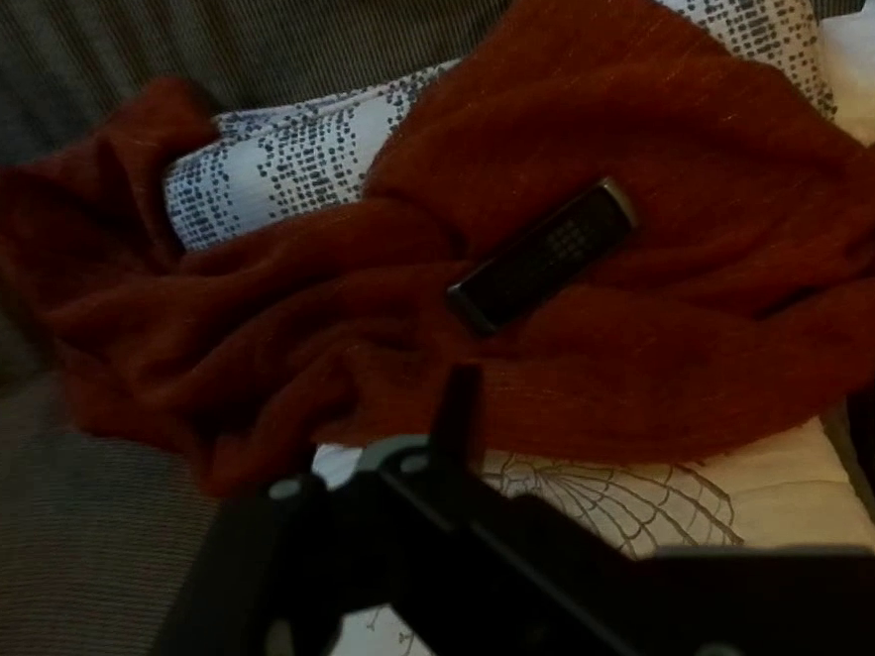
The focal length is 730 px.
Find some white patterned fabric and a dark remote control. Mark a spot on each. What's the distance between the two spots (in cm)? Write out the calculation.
White patterned fabric: pixel (283, 166), depth ≈ 59.7 cm
Dark remote control: pixel (521, 277), depth ≈ 55.8 cm
Difference across the image ≈ 21.7 cm
Depth difference = 59.7 - 55.8 = 3.9 cm
Straight-line distance = √(difference across the image² + depth difference²) = √(21.7² + 3.9²) = 22.0 cm
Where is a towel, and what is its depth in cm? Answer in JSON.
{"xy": [270, 345], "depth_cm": 57.7}
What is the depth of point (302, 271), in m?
0.565
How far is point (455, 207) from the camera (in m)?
0.531
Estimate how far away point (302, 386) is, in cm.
55.7
